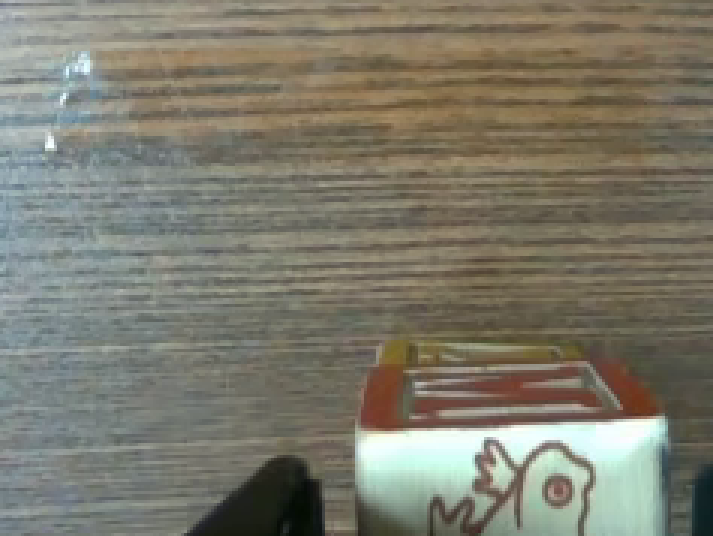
The scene depth at the spot at pixel column 151, row 504 is 16.0 centimetres.
Of the spot at pixel column 434, row 380 and the spot at pixel column 284, row 522, the more remote from the camera is the spot at pixel column 434, row 380.
The spot at pixel column 341, row 447 has a depth from the camera of 15.6 centimetres.
Measured point to point, the spot at pixel column 413, row 326 and the spot at pixel column 221, row 347 are 2.9 centimetres apart.
